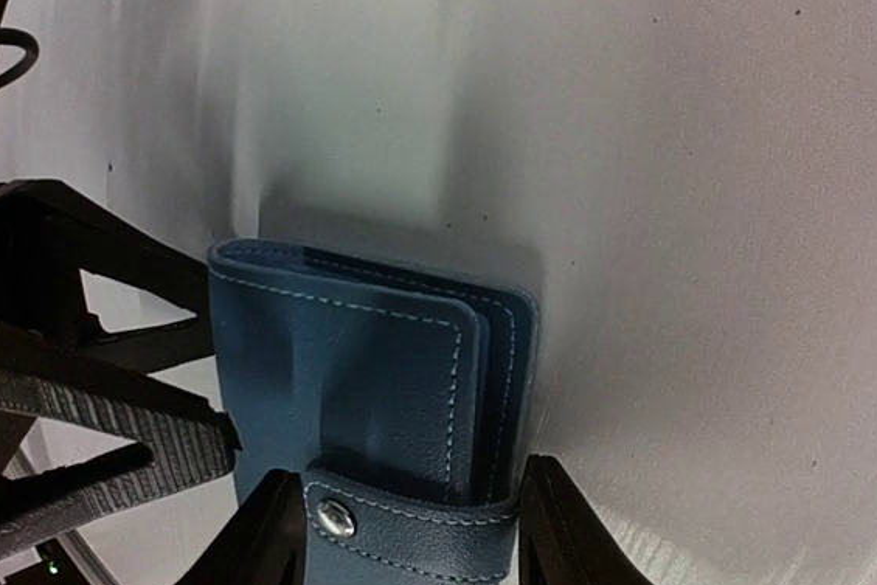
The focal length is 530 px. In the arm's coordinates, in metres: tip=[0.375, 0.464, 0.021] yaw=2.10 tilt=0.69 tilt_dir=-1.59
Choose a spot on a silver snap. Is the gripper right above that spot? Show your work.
Silver snap: at (336, 517)
Spot straight below the gripper: (398, 495)
Offset right in the image ~ -0.013 m
Offset up in the image ~ -0.008 m
Image right, in the arm's axes = (cos(yaw), sin(yaw)) = (cos(2.10), sin(2.10)) = (-0.505, 0.863)
Image up, in the arm's axes = (-sin(yaw), cos(yaw)) = (-0.863, -0.505)
Move = offset right * image right + offset up * image up = -0.013 * (-0.505, 0.863) + (-0.008) * (-0.863, -0.505) = (0.013, -0.007) m
New position = tip + move = (0.375, 0.464) + (0.013, -0.007) = (0.388, 0.457) m
Length of the move = sqrt(0.013**2 + (-0.007)**2) = 0.015 m
Lined up (within 0.02 m)? 0.015 < 0.02, so yes
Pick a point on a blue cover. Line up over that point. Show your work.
Blue cover: at (376, 377)
Spot straight below the gripper: (398, 495)
Offset right in the image ~ -0.004 m
Offset up in the image ~ 0.024 m
Image right, in the arm's axes = (cos(yaw), sin(yaw)) = (cos(2.10), sin(2.10)) = (-0.505, 0.863)
Image up, in the arm's axes = (-sin(yaw), cos(yaw)) = (-0.863, -0.505)
Move = offset right * image right + offset up * image up = -0.004 * (-0.505, 0.863) + 0.024 * (-0.863, -0.505) = (-0.019, -0.016) m
New position = tip + move = (0.375, 0.464) + (-0.019, -0.016) = (0.356, 0.448) m
Length of the move = sqrt((-0.019)**2 + (-0.016)**2) = 0.025 m
Lined up to begin with (within 0.02 m)? 0.025 >= 0.02, so no
